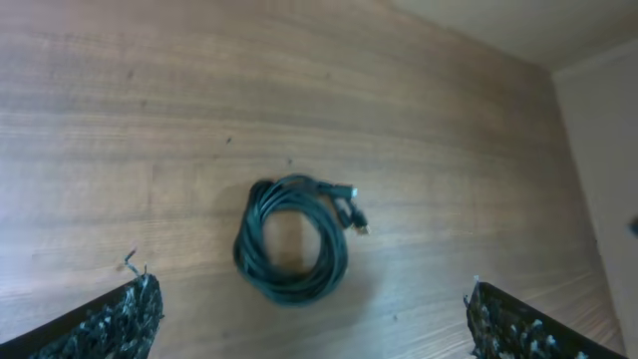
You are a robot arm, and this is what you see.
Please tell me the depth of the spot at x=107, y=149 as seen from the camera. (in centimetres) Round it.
27
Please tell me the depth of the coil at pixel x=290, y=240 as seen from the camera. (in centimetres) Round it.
34
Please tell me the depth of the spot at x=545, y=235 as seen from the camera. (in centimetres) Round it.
64
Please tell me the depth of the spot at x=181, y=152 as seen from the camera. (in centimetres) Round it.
30
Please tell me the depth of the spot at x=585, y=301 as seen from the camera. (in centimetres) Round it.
67
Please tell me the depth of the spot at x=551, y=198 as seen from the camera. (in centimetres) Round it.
69
